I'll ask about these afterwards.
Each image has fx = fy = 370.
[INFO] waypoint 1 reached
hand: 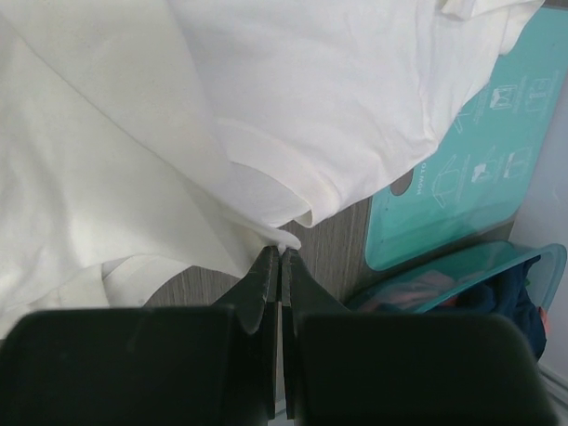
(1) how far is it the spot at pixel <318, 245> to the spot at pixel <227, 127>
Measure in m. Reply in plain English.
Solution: The segment joining the spot at pixel <318, 245> and the spot at pixel <227, 127> has a length of 0.136 m.
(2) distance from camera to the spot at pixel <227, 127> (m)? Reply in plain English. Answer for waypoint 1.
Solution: The distance between the camera and the spot at pixel <227, 127> comes out to 0.222 m.
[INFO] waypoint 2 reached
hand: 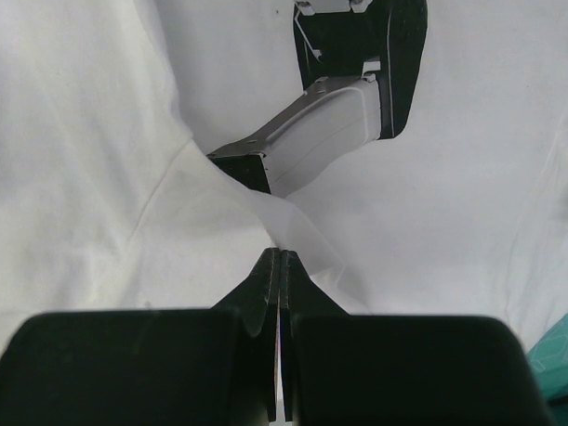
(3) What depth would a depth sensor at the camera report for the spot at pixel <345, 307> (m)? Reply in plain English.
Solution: The distance between the lens and the spot at pixel <345, 307> is 0.230 m.
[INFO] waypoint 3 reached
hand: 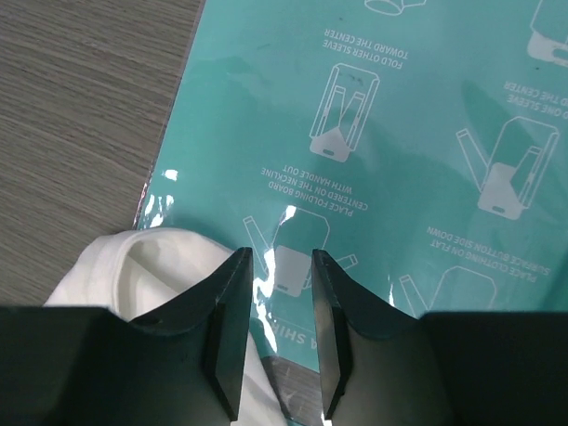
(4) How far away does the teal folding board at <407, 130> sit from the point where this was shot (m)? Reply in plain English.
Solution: In camera coordinates, the teal folding board at <407, 130> has a depth of 0.169 m.
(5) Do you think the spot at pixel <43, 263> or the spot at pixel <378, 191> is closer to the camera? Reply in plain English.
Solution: Between the spot at pixel <43, 263> and the spot at pixel <378, 191>, the lens is nearest to the spot at pixel <378, 191>.
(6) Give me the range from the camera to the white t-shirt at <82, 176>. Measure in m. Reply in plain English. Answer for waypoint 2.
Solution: Looking through the camera, the white t-shirt at <82, 176> is about 0.157 m away.
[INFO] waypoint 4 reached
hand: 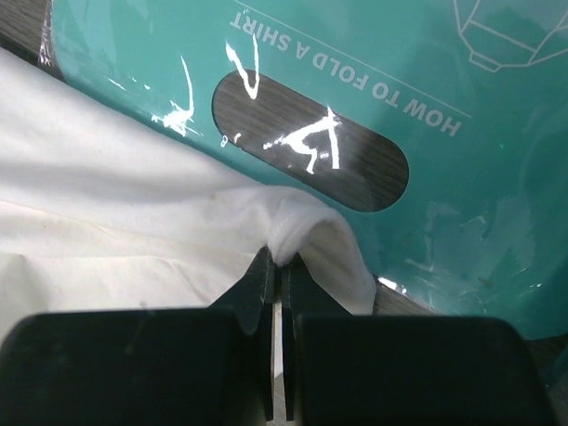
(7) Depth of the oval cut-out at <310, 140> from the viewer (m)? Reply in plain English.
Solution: The depth of the oval cut-out at <310, 140> is 0.141 m.
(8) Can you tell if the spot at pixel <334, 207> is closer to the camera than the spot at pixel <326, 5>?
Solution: no
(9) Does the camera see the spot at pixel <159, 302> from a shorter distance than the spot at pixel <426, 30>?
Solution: no
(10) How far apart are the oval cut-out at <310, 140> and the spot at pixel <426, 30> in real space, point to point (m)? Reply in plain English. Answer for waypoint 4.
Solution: Between the oval cut-out at <310, 140> and the spot at pixel <426, 30>, the distance is 0.053 m.
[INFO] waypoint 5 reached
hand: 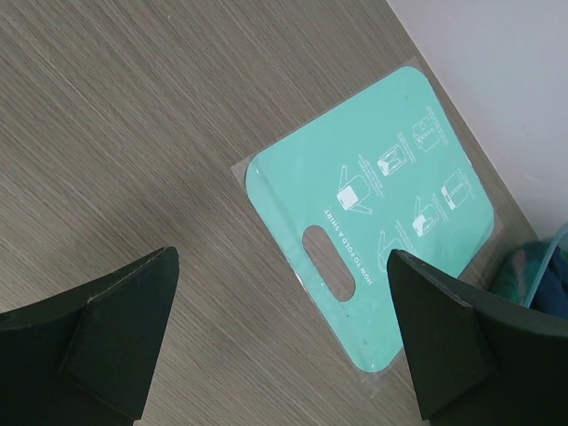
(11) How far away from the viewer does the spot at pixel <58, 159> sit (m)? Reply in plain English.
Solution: The camera is separated from the spot at pixel <58, 159> by 0.257 m.
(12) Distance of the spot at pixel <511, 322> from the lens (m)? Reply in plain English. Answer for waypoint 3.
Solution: From where the picture was taken, the spot at pixel <511, 322> is about 0.034 m away.
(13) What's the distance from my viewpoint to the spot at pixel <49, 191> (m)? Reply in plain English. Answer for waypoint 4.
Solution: The range from the camera to the spot at pixel <49, 191> is 0.170 m.
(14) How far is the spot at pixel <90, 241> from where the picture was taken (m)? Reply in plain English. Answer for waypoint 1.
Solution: From where the picture was taken, the spot at pixel <90, 241> is about 0.198 m away.
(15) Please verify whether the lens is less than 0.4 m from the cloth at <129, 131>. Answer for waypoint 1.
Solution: yes
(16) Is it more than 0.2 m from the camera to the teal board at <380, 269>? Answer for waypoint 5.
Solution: yes
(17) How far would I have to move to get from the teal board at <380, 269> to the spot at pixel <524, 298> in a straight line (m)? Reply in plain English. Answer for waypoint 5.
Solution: Measured in 3D, the distance from the teal board at <380, 269> to the spot at pixel <524, 298> is 0.157 m.
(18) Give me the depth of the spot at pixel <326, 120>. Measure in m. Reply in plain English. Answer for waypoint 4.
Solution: The camera sees the spot at pixel <326, 120> at a depth of 0.137 m.
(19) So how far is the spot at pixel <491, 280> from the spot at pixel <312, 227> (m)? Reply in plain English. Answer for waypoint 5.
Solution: The direct distance between the spot at pixel <491, 280> and the spot at pixel <312, 227> works out to 0.284 m.
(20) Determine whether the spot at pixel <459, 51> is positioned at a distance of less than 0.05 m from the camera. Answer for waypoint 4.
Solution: no
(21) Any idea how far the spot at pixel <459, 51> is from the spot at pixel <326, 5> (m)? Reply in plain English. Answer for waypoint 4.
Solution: A string stretched from the spot at pixel <459, 51> to the spot at pixel <326, 5> would measure 0.047 m.
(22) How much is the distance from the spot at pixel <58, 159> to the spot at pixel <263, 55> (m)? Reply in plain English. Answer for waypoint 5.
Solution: The spot at pixel <263, 55> lies at a distance from the spot at pixel <58, 159> of about 0.204 m.
